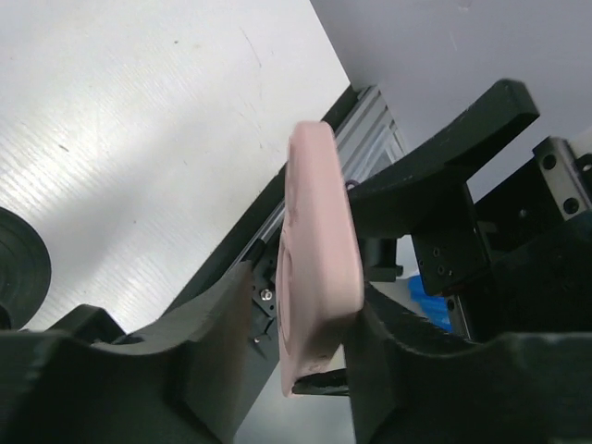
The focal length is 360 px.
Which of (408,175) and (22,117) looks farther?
(22,117)

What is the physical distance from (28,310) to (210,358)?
277 millimetres

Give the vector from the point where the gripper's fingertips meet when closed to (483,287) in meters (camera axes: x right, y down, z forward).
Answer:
(0.090, 0.011, 0.023)

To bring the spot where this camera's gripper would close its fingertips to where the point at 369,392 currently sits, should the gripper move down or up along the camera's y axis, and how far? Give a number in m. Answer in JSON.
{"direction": "down", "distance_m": 0.019}

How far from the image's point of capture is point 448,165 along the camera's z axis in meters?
0.156

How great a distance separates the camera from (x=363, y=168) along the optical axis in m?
0.586

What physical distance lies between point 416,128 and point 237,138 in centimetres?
35.0

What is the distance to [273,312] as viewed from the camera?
447 mm

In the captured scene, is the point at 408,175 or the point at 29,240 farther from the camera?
the point at 29,240

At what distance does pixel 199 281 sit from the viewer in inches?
15.45

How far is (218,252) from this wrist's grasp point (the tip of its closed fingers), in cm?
27.3

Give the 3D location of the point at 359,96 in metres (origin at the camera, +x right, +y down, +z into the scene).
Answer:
(0.103, -0.219, 0.604)

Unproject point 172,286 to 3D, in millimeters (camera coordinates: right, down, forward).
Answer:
(-128, 60, 370)

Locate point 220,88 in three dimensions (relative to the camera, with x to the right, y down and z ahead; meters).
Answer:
(-0.085, -0.154, 0.399)

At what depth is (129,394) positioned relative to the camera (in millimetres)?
48

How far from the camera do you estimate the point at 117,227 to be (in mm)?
329

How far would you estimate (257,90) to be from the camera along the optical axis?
1.429ft

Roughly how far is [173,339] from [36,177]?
28.8 centimetres

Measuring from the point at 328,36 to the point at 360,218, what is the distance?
0.474 metres

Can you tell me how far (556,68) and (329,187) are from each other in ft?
1.652

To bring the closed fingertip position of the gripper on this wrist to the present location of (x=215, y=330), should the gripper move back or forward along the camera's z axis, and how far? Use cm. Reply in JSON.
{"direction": "back", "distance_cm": 6.8}

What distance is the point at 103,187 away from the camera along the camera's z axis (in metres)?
0.319

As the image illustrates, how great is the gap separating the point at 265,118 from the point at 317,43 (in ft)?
0.506

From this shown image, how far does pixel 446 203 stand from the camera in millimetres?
184

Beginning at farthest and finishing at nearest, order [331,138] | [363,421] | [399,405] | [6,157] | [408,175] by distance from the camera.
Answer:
[6,157] > [408,175] > [331,138] > [363,421] > [399,405]

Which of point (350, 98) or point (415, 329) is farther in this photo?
point (350, 98)

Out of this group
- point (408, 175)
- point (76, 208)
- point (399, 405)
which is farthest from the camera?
point (76, 208)
